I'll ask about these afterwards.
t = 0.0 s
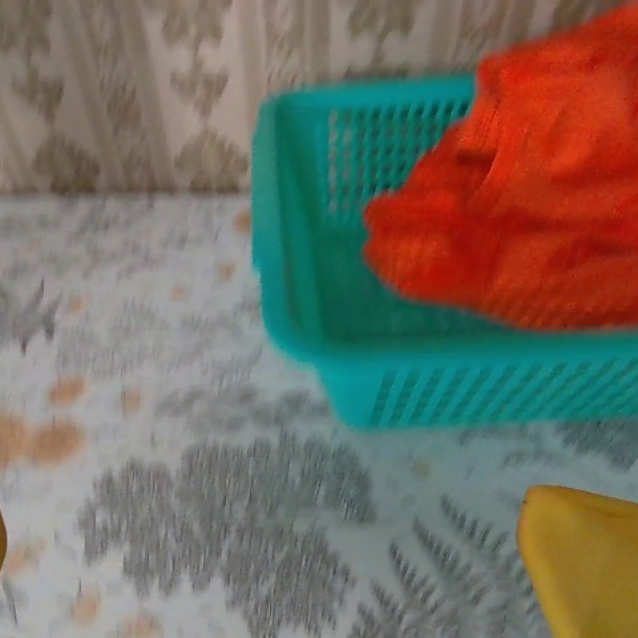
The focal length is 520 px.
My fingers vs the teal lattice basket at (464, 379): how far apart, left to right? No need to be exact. Right 93 millimetres.
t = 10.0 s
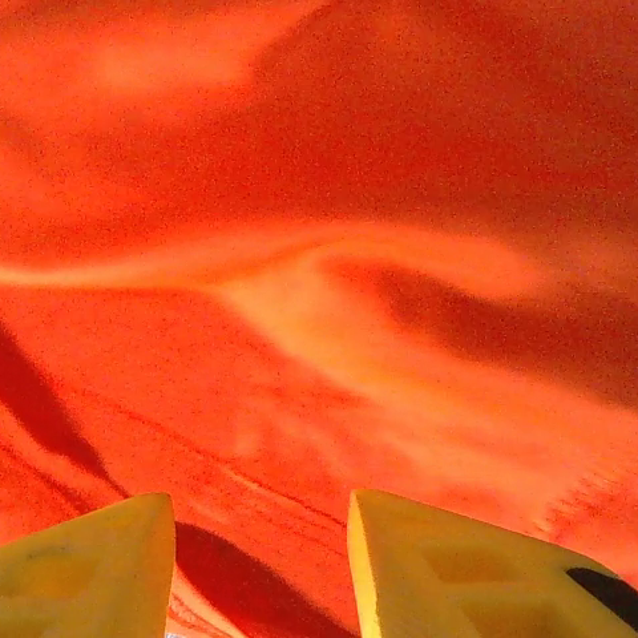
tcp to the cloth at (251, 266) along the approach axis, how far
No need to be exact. 87 millimetres.
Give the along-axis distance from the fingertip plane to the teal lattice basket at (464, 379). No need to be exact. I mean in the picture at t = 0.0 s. 128 millimetres.
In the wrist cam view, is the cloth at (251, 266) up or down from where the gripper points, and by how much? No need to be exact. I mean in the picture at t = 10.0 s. Up 17 millimetres.
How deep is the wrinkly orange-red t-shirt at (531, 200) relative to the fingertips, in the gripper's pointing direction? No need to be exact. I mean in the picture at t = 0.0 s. 256 millimetres.
